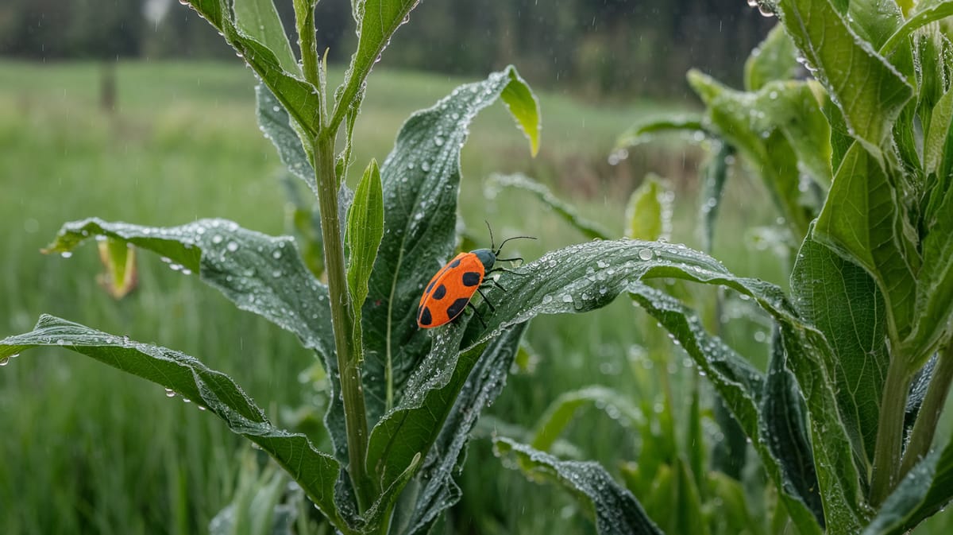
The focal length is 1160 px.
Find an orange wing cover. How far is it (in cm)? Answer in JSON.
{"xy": [449, 291], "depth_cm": 13.9}
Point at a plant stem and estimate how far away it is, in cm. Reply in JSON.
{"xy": [342, 319], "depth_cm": 13.9}
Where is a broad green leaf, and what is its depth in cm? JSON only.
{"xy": [416, 234], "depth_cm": 15.5}
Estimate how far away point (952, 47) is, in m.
0.141
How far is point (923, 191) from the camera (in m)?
0.134
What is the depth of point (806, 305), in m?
0.140
